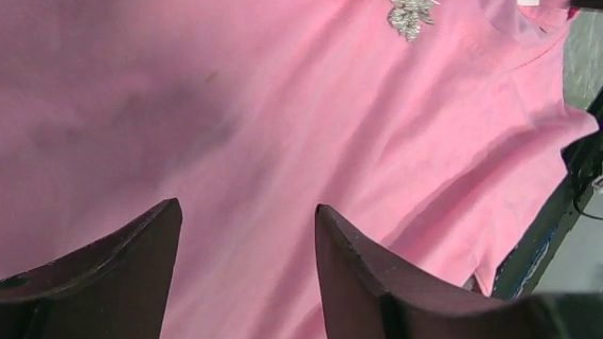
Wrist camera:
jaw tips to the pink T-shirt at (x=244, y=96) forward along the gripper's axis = 0.055 metres
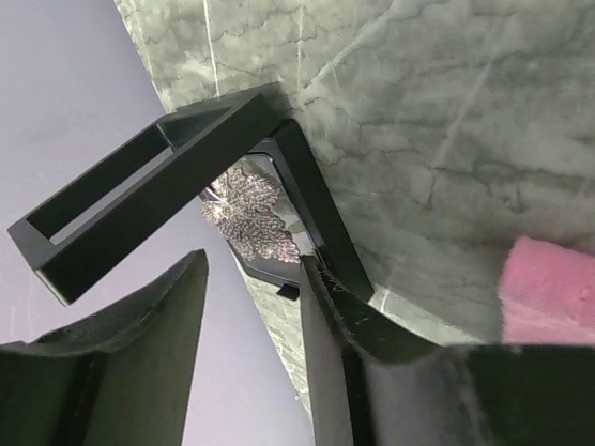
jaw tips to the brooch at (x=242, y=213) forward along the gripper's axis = 0.015 metres
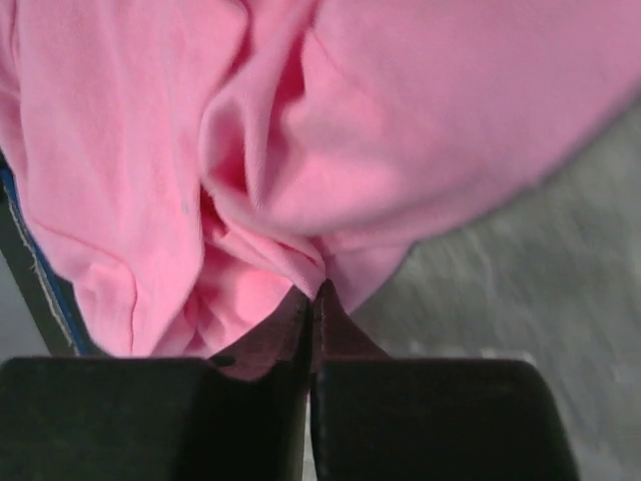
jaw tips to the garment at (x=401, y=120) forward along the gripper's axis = 0.015 metres
